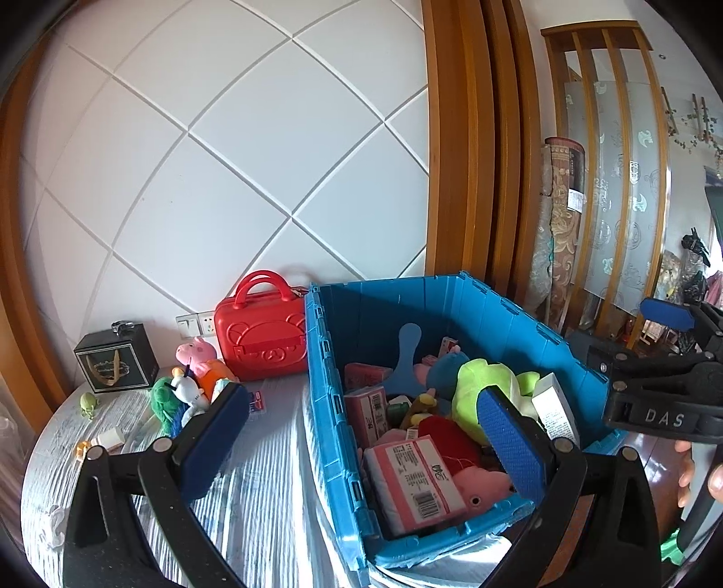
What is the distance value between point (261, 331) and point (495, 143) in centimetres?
95.1

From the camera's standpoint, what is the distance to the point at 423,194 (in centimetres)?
88.4

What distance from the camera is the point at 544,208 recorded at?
94.7cm

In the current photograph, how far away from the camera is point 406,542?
0.496 ft

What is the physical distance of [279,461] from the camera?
0.519 metres

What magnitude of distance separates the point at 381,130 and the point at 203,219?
60.2 cm

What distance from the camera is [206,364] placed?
2.074 ft

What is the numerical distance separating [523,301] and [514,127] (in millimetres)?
724

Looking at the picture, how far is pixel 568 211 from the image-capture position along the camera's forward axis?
3.028 ft

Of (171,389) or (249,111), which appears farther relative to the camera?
(249,111)

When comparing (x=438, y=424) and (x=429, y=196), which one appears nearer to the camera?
(x=438, y=424)

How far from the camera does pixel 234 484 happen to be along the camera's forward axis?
449 mm

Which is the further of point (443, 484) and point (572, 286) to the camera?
point (572, 286)

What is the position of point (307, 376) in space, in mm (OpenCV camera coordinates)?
(-154, 206, 785)

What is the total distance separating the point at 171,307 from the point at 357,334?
0.593m

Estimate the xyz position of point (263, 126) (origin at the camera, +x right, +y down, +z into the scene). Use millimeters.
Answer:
(-273, -507, 629)

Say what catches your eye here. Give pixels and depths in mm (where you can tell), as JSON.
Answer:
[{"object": "pink pig plush", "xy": [198, 357], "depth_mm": 631}, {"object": "black gift box", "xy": [115, 362]}, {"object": "small bottle", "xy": [108, 438]}, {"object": "blue plastic crate", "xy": [452, 294], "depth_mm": 721}, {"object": "green plush", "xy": [163, 402], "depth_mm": 510}, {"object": "red toy suitcase", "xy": [262, 334], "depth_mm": 700}]

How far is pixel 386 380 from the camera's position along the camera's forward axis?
604mm
